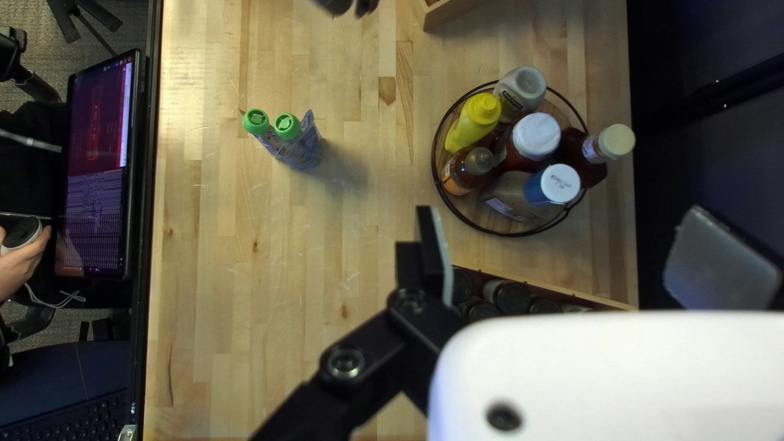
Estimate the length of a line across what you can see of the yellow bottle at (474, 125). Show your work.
Actual size ≈ 4.1 cm
Endpoints: (459, 116), (487, 133)
Size in pixels = √((487 − 459)² + (133 − 116)²) = 33 px
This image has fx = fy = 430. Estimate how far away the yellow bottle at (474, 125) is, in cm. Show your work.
Depth = focal length × actual size / size in pixels = 430 × 4.1 / 33 = 53.4 cm
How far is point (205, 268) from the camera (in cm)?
67.2
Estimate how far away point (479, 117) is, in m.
0.526
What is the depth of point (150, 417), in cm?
65.4
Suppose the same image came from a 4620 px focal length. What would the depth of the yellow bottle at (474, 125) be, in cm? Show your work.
Depth = focal length × actual size / size in pixels = 4620 × 4.1 / 33 = 574.0 cm
